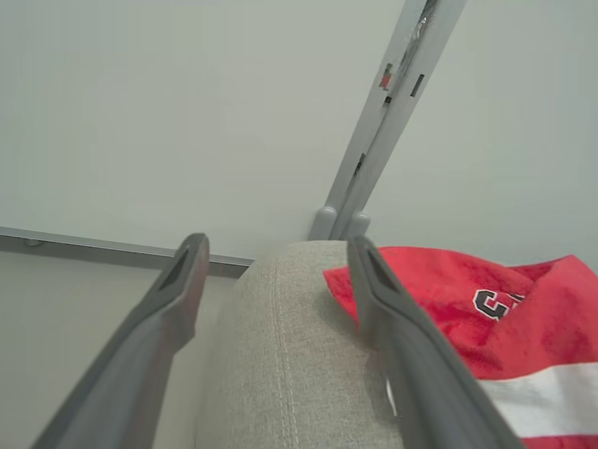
depth to pixel (350, 408):
23.5 cm
pixel (188, 11) depth from viewpoint:
43.9 cm
farther from viewpoint pixel (50, 53) vs pixel (582, 392):
Pixel (50, 53)
